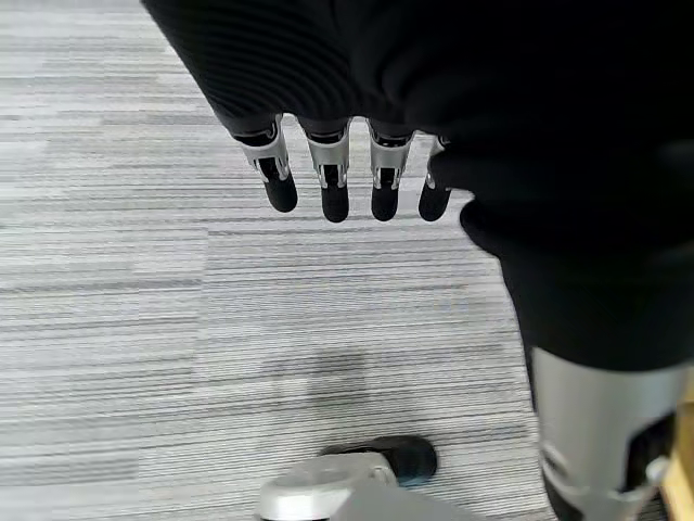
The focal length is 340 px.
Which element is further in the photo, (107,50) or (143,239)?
(107,50)

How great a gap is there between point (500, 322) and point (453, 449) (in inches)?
9.33

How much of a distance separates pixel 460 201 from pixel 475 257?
0.456 ft

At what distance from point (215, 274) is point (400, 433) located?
1.352ft

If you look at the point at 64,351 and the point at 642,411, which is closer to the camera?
the point at 642,411

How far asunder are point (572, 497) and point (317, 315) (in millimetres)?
525

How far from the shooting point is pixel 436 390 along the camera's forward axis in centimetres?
55.9

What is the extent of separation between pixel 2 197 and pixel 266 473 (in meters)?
0.70

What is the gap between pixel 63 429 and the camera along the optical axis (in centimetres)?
48.5

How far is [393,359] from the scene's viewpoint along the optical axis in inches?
22.55

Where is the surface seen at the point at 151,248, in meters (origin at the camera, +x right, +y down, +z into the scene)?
(-0.368, -0.058, 0.617)

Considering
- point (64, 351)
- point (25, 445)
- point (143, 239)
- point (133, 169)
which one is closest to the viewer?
point (25, 445)

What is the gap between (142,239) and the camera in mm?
622

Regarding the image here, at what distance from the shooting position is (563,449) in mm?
77

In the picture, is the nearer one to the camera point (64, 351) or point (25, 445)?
point (25, 445)

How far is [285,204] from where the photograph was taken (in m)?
0.17

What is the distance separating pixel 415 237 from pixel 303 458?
440 mm

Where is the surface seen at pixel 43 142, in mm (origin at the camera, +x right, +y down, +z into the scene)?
(-638, -282, 694)

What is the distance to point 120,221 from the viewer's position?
2.079 ft

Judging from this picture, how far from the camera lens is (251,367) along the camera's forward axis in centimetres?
54.5

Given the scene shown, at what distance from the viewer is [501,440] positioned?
1.762 ft

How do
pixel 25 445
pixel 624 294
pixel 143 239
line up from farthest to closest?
pixel 143 239 > pixel 25 445 > pixel 624 294

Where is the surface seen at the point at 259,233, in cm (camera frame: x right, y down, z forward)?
(-18.2, -8.8, 64.8)
